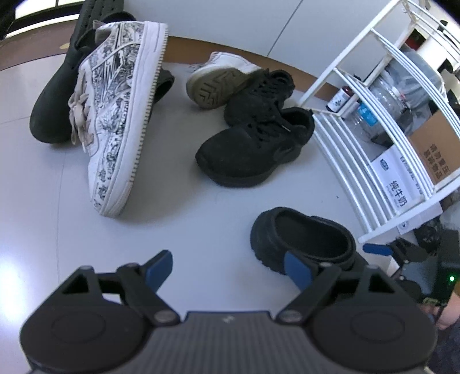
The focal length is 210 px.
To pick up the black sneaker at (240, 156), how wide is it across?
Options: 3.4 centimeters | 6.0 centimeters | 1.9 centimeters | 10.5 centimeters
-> 10.5 centimeters
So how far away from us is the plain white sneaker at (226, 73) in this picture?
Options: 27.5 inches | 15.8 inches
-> 15.8 inches
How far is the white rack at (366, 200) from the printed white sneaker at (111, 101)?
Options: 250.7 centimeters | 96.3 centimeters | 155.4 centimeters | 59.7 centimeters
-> 59.7 centimeters
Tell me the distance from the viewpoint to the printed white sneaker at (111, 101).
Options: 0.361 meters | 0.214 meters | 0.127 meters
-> 0.214 meters
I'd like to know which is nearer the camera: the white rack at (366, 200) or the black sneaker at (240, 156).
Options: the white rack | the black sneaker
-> the black sneaker
